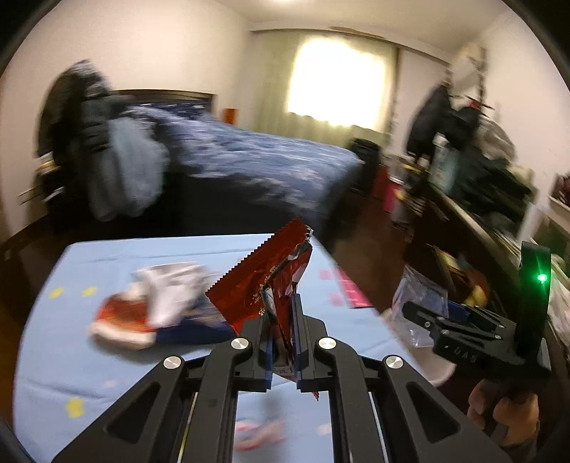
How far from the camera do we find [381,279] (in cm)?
125.8

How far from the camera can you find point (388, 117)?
2.420m

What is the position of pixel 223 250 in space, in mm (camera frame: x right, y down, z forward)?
(-110, 10, 407)

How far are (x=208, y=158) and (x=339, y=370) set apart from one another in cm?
87.1

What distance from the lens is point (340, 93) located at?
99.98 inches

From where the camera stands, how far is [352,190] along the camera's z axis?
9.142ft

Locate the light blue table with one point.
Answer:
(107, 355)

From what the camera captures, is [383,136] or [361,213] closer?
[361,213]

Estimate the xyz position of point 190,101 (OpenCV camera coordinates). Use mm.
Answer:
(-1036, -1635, 1942)

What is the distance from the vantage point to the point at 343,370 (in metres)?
0.060

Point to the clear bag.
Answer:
[413, 287]

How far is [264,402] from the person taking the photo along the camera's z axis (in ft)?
0.607

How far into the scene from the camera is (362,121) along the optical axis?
2.608 meters

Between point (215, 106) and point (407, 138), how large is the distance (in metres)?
2.584

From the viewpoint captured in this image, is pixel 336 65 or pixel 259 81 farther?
pixel 259 81

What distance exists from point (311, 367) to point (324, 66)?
3616 millimetres

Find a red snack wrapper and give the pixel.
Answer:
(263, 278)

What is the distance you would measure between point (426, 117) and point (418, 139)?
7.99 inches

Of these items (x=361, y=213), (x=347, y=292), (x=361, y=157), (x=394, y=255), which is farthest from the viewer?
(x=361, y=157)

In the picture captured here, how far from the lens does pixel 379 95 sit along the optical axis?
2330mm
